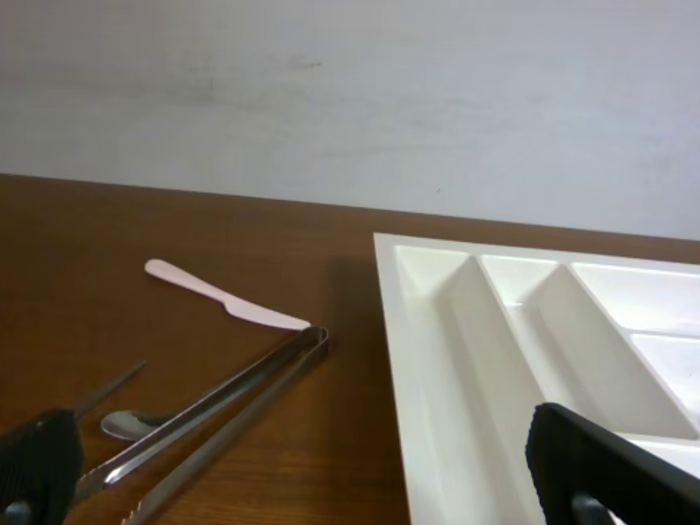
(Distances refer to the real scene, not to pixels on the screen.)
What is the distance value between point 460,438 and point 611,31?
485 millimetres

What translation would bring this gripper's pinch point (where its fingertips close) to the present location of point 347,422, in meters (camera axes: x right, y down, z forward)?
(0.007, 0.071, 0.218)

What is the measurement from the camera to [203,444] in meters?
0.279

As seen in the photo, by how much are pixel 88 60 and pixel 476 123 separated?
47.5 cm

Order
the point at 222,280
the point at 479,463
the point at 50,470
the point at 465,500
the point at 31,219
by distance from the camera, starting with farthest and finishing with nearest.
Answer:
1. the point at 31,219
2. the point at 222,280
3. the point at 479,463
4. the point at 465,500
5. the point at 50,470

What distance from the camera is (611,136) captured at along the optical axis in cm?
59.9

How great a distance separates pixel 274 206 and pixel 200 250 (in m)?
0.145

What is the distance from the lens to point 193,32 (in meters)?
0.532

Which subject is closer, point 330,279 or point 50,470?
point 50,470

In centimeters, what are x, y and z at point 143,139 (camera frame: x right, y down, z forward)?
(-26.6, -15.9, 58.7)

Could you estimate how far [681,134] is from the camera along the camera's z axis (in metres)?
0.600

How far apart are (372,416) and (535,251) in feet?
0.797

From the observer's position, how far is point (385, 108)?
578 millimetres

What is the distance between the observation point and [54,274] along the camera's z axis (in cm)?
41.1

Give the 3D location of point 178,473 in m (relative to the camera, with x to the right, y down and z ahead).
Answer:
(-0.097, 0.119, 0.258)

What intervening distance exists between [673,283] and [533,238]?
176 mm

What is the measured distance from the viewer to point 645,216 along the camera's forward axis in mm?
649

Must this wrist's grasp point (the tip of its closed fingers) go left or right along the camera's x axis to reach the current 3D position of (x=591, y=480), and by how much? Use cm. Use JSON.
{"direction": "right", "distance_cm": 4.8}

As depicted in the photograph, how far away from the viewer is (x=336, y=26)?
0.535m

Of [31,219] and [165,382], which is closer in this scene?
[165,382]

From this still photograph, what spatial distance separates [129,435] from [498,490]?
0.728ft

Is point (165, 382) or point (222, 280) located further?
point (222, 280)

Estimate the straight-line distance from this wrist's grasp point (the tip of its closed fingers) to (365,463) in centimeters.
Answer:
21.0

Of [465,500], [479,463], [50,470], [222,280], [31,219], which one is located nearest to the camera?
[50,470]

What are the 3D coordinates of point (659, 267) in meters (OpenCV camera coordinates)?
(0.285, 0.005, 0.461)

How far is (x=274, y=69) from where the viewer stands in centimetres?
55.3

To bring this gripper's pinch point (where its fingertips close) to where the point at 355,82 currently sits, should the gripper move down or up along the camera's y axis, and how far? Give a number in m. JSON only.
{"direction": "up", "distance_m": 0.247}
